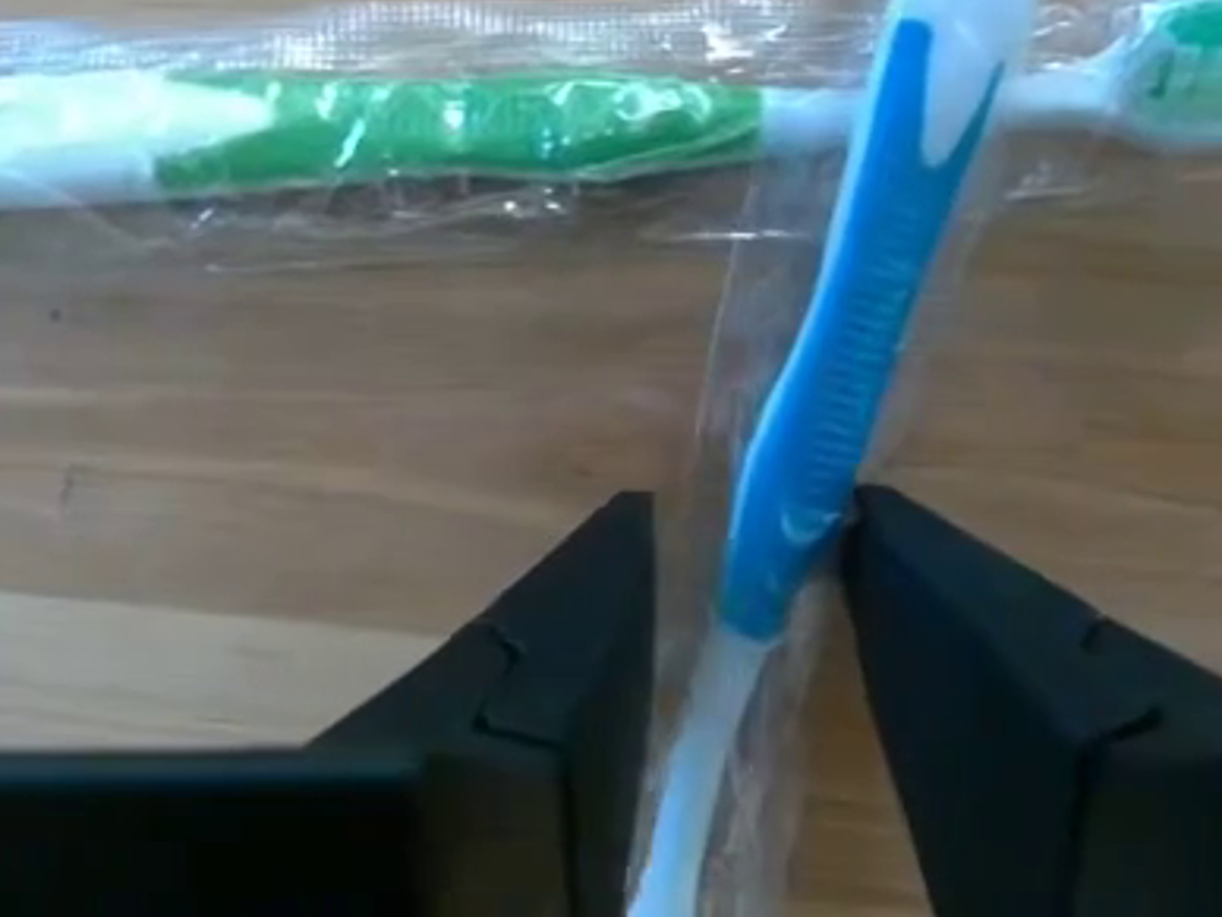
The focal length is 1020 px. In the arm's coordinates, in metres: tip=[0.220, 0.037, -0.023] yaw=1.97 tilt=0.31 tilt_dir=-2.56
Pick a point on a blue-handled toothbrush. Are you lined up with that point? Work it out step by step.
Blue-handled toothbrush: at (858, 319)
Going straight down, the gripper lands at: (769, 524)
Offset right in the picture: about 0.006 m
Offset up in the picture: about 0.022 m
Picture right, in the arm's axes = (cos(yaw), sin(yaw)) = (cos(1.97), sin(1.97)) = (-0.389, 0.921)
Picture up, in the arm's axes = (-sin(yaw), cos(yaw)) = (-0.921, -0.389)
Move = offset right * picture right + offset up * picture up = 0.006 * (-0.389, 0.921) + 0.022 * (-0.921, -0.389) = (-0.023, -0.003) m
New position = tip + move = (0.220, 0.037) + (-0.023, -0.003) = (0.197, 0.034) m
Distance to move = sqrt((-0.023)^2 + (-0.003)^2) = 0.023 m
Lined up (within 0.02 m)? 0.023 >= 0.02, so no
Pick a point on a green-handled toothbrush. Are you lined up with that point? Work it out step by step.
Green-handled toothbrush: at (436, 124)
Going straight down, the gripper lands at: (769, 524)
Offset right in the picture: about -0.033 m
Offset up in the picture: about 0.041 m
Picture right, in the arm's axes = (cos(yaw), sin(yaw)) = (cos(1.97), sin(1.97)) = (-0.389, 0.921)
Picture up, in the arm's axes = (-sin(yaw), cos(yaw)) = (-0.921, -0.389)
Move = offset right * picture right + offset up * picture up = -0.033 * (-0.389, 0.921) + 0.041 * (-0.921, -0.389) = (-0.025, -0.046) m
New position = tip + move = (0.220, 0.037) + (-0.025, -0.046) = (0.195, -0.009) m
Distance to move = sqrt((-0.025)^2 + (-0.046)^2) = 0.052 m
Lined up (within 0.02 m)? 0.052 >= 0.02, so no
